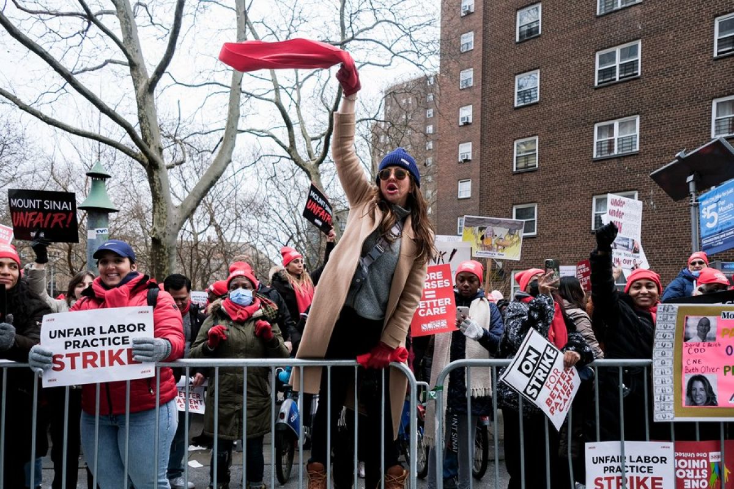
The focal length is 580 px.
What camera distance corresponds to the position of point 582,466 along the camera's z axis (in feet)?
13.5

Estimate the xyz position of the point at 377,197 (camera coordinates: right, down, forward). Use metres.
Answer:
(0.06, -0.28, 3.42)

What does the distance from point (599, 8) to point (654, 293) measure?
1966cm

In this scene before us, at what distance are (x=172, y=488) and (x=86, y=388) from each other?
2.26m

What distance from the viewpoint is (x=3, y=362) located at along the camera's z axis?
134 inches

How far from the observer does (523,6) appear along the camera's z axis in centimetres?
2342

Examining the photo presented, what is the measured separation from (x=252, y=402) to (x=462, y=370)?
73.4 inches

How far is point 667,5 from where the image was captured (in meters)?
18.9

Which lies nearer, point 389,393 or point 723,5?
point 389,393

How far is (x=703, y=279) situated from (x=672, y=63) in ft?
51.6

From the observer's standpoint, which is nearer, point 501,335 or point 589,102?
point 501,335

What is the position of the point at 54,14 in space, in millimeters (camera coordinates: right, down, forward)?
(-5891, -4336, 10906)

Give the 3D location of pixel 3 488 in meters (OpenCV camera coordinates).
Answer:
(-2.34, 1.57, 3.73)

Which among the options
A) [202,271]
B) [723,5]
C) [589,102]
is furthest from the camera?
[202,271]

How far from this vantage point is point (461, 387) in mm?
5129

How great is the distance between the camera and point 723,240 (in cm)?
717

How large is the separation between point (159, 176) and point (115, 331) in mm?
8849

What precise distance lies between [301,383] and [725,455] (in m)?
2.78

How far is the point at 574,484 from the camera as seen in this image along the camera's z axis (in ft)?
13.2

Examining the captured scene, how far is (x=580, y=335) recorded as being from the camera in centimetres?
398

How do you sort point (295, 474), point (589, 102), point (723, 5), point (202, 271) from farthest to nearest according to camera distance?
point (202, 271), point (589, 102), point (723, 5), point (295, 474)

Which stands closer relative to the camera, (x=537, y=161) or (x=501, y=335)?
(x=501, y=335)

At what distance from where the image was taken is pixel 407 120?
57.2 ft
